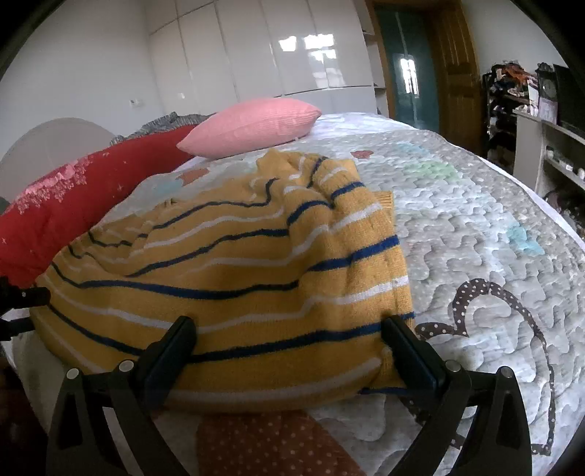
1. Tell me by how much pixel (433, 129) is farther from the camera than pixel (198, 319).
220.9cm
